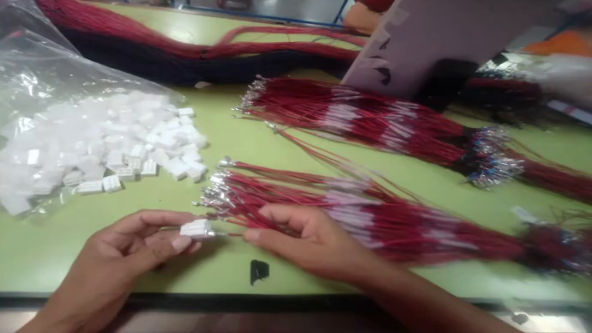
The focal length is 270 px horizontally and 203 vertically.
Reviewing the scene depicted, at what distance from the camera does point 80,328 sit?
204 mm

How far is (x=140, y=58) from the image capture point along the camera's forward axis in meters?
0.486

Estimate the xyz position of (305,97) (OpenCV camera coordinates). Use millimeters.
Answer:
(17, -179, 521)

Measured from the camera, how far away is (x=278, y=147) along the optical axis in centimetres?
46.5

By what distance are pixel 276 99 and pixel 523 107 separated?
2.076 ft

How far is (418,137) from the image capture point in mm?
522

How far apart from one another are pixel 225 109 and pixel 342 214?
0.999 ft

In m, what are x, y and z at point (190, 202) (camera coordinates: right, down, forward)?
(-0.141, 0.063, 0.356)

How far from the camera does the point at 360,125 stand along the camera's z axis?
0.511m

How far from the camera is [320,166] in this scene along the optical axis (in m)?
0.461

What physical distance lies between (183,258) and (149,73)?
0.460 m

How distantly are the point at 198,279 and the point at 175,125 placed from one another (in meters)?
0.278

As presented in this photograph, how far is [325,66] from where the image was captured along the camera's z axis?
2.068ft

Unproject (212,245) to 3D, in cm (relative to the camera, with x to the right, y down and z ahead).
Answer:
(-10.3, 12.3, 33.6)

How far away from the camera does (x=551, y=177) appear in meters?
0.549

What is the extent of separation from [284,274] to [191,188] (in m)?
0.177

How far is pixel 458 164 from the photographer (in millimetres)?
527

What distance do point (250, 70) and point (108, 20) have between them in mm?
454
